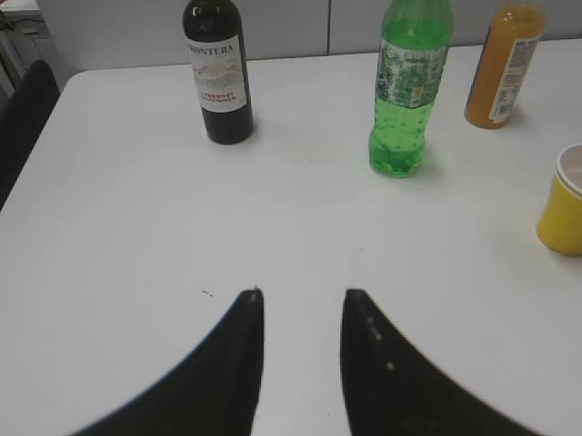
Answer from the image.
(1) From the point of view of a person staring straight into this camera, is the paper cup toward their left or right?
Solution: left
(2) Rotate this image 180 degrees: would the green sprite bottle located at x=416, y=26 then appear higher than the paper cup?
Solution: no
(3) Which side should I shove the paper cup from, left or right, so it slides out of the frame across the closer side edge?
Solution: left
